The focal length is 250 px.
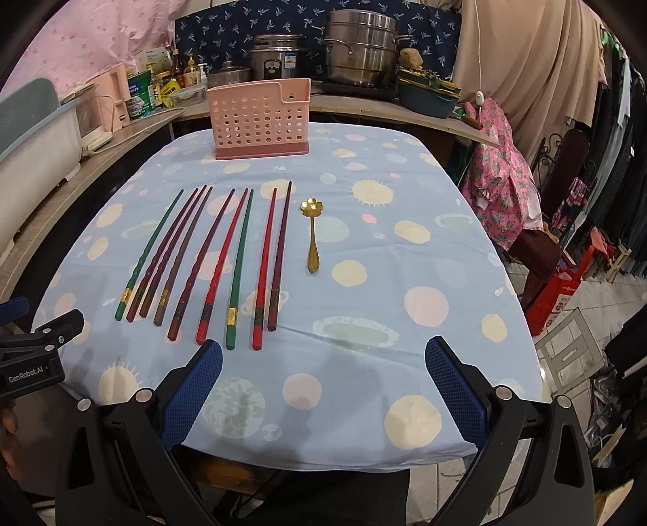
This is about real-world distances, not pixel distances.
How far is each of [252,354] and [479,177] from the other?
95.9 cm

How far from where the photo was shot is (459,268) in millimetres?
266

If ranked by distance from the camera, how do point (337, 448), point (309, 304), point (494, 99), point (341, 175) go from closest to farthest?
point (337, 448)
point (309, 304)
point (341, 175)
point (494, 99)

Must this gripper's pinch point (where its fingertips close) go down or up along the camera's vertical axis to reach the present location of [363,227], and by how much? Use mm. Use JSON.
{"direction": "up", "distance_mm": 91}

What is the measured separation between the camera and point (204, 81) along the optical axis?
861 mm

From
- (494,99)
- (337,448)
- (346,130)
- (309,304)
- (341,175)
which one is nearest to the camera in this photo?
(337,448)

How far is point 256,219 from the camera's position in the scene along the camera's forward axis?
0.30 m

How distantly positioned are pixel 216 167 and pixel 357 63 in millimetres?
671

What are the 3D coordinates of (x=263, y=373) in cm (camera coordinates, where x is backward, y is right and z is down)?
(-18.4, -4.9, 8.1)

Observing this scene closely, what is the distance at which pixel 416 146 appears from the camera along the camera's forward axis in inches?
20.31

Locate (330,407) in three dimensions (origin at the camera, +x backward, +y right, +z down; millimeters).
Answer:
(-169, 4, 102)

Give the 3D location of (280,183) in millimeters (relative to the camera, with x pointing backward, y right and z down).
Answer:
(-361, -69, -134)

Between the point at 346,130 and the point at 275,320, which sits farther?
the point at 346,130

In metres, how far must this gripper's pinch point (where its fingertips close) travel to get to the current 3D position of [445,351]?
0.06

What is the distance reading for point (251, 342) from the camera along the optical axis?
202 millimetres

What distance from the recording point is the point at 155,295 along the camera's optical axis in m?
0.22

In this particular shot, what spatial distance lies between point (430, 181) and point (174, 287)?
0.42 meters

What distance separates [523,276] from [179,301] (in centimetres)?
168.4

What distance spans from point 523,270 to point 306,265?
1.60m

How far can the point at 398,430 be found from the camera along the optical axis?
15.6cm

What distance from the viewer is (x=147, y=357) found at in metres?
0.18

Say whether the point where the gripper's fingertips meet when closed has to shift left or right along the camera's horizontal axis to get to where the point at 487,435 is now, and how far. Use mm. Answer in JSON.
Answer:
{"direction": "right", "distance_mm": 48}

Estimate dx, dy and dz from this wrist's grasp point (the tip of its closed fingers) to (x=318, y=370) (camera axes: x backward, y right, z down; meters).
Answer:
(-0.059, -0.007, 0.042)

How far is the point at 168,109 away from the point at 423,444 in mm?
1248

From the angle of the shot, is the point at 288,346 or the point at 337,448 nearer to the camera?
the point at 337,448

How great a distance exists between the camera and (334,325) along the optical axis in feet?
0.71

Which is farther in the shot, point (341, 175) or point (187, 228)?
point (341, 175)
